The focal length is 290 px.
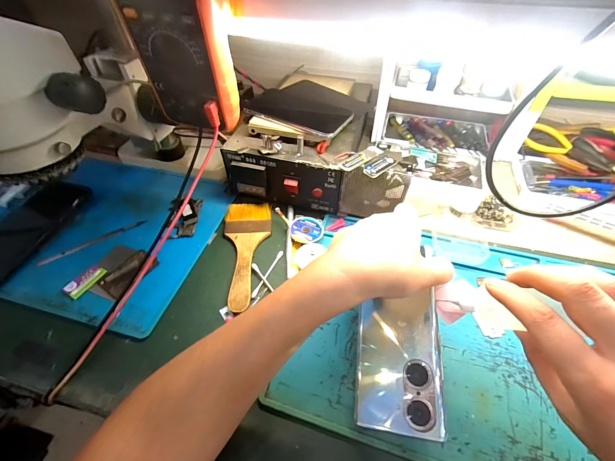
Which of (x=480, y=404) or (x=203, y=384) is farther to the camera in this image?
(x=480, y=404)

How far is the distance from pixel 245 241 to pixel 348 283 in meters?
0.215

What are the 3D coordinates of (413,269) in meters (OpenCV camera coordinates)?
(0.080, 0.029, 0.216)

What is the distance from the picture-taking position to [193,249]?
0.370 metres

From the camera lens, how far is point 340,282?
0.190 metres

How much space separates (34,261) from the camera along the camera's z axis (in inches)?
13.84

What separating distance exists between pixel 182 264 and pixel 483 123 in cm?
56.9

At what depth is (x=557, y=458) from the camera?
0.229 m

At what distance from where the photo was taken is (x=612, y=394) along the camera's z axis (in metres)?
0.147

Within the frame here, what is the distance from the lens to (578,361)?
15.8cm

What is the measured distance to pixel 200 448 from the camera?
0.189 metres

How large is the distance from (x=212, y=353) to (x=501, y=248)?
36.1 centimetres

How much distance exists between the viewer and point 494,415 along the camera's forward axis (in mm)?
249

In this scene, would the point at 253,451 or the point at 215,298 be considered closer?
the point at 253,451

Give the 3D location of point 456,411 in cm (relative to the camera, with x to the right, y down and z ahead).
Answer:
(13.1, 15.9, 25.2)

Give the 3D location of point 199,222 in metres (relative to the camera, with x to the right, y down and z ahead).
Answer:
(-0.149, -0.011, 0.398)

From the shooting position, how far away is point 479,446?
23.4 centimetres

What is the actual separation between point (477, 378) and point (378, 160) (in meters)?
0.248

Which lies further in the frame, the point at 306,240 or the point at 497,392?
the point at 306,240

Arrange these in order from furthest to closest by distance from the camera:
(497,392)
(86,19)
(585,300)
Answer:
1. (86,19)
2. (497,392)
3. (585,300)

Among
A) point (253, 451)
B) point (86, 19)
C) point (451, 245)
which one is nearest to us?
point (253, 451)

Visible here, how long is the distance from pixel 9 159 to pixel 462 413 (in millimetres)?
512

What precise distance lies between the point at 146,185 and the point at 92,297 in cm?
20.0
